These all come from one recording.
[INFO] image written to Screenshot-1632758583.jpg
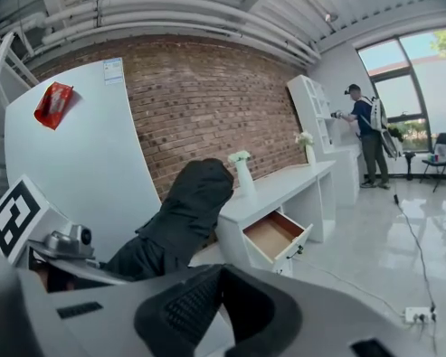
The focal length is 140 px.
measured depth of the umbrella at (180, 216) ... 126 millimeters
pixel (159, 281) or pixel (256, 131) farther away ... pixel (256, 131)
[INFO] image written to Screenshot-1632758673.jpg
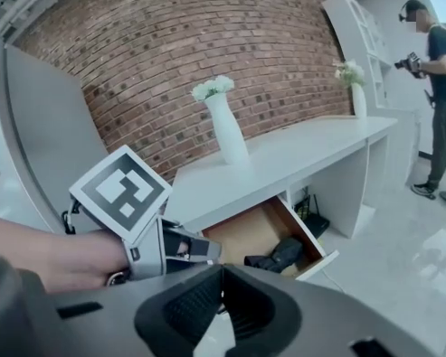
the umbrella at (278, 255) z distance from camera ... 315 millimeters
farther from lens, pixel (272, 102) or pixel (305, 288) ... pixel (272, 102)
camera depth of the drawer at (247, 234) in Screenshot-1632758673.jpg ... 460 millimeters
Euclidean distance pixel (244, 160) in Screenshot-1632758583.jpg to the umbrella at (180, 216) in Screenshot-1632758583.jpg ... 777 millimeters
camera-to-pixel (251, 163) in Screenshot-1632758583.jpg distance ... 1403 millimeters
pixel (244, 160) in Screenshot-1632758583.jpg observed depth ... 867 millimeters
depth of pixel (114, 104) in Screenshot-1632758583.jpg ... 365 millimeters
